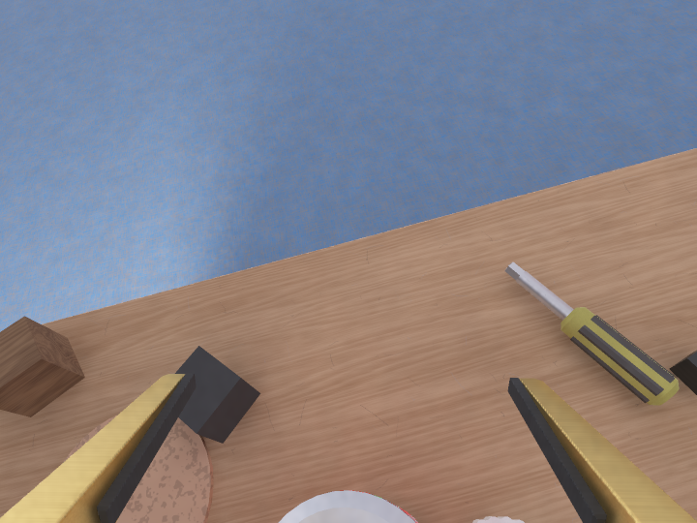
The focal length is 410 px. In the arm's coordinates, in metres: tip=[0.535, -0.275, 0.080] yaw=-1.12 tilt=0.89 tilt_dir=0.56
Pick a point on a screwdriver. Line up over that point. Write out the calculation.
Screwdriver: pixel (604, 344)
Spot straight below the gripper: (386, 455)
Offset right in the image ≈ 0.125 m
Offset up in the image ≈ 0.054 m
Image right, in the arm's axes = (cos(yaw), sin(yaw)) = (cos(-1.12), sin(-1.12)) = (0.436, -0.900)
Image up, in the arm's axes = (-sin(yaw), cos(yaw)) = (0.900, 0.436)
Move = offset right × image right + offset up × image up = 0.125 × (0.436, -0.900) + 0.054 × (0.900, 0.436) = (0.103, -0.089) m
New position = tip + move = (0.535, -0.275) + (0.103, -0.089) = (0.638, -0.364) m
Length of the move = √(0.103² + (-0.089)²) = 0.136 m
Lined up to begin with (within 0.02 m)? 0.136 ≥ 0.02, so no
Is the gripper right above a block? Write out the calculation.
Block: pixel (215, 397)
Spot straight below the gripper: (386, 455)
Offset right in the image ≈ -0.093 m
Offset up in the image ≈ 0.026 m
Image right, in the arm's axes = (cos(yaw), sin(yaw)) = (cos(-1.12), sin(-1.12)) = (0.436, -0.900)
Image up, in the arm's axes = (-sin(yaw), cos(yaw)) = (0.900, 0.436)
Move = offset right × image right + offset up × image up = -0.093 × (0.436, -0.900) + 0.026 × (0.900, 0.436) = (-0.017, 0.095) m
New position = tip + move = (0.535, -0.275) + (-0.017, 0.095) = (0.518, -0.180) m
Length of the move = √((-0.017)² + 0.095²) = 0.097 m
Lined up (within 0.02 m)? 0.097 ≥ 0.02, so no
